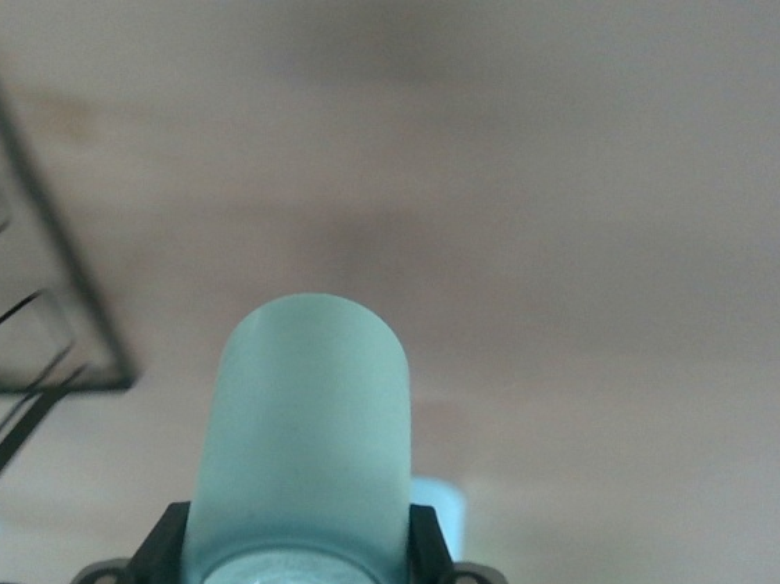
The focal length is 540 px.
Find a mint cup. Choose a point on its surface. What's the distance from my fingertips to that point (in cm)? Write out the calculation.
Where the fingertips would meet: at (305, 530), depth ≈ 16.4 cm
Mint cup: at (296, 568), depth ≈ 12.0 cm
Forward = object depth - fingertip depth = 12.0 - 16.4 = -4.4 cm
Right of the fingertips ≈ 0.1 cm
Down from the fingertips ≈ -0.7 cm
Total distance = √(forward² + right² + down²) = √((-4.4)² + 0.1² + (-0.7)²) = 4.5 cm
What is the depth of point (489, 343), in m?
0.330
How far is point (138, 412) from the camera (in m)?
0.407
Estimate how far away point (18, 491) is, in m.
0.491
